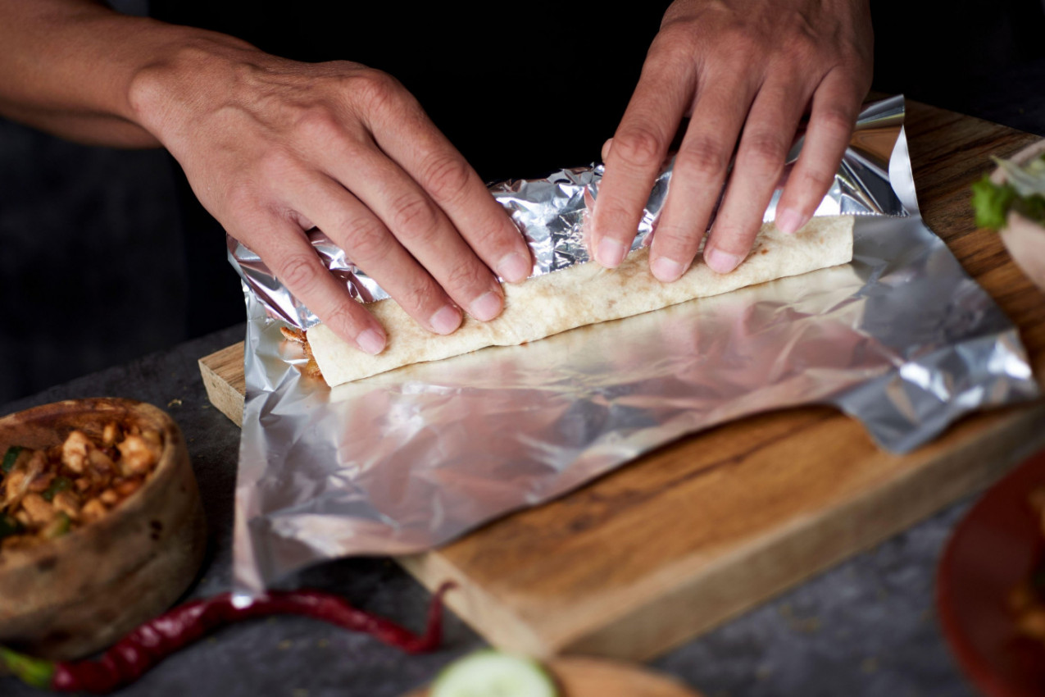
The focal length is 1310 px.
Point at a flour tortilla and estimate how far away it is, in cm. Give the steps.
Location: (583, 300)
Edges: (315, 358), (851, 237)
Apparent span = √((851 − 315)² + (358 − 237)²) = 549 px
Real span ≈ 23.3 cm
Depth = focal length × real span / apparent span = 1310 × 23.3 / 549 = 55.6 cm
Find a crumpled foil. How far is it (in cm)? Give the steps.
Location: (606, 373)
Edges: (243, 467), (976, 285)
Apparent span = √((976 − 243)² + (467 − 285)²) = 755 px
Real span ≈ 28.8 cm
Depth = focal length × real span / apparent span = 1310 × 28.8 / 755 = 50.0 cm
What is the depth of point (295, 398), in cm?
54.8
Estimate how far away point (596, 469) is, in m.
0.458
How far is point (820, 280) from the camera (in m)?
0.556
